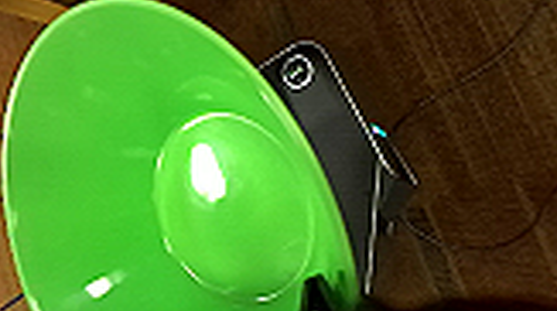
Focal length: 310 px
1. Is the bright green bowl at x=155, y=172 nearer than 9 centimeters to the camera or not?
No.
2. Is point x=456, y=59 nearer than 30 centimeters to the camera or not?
No.
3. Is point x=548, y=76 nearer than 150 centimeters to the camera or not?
Yes.
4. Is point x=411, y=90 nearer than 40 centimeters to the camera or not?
No.
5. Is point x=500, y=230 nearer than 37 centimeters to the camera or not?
No.
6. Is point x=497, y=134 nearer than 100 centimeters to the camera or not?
Yes.
